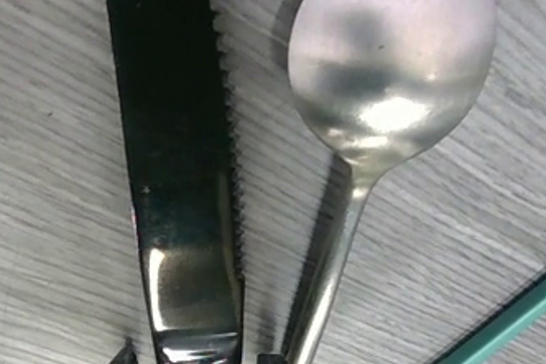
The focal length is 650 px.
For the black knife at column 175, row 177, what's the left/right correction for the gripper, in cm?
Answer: Left 0.3 centimetres.
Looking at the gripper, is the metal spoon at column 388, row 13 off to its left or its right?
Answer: Right.
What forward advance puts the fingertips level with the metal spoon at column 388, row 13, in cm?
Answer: 0.6 centimetres.
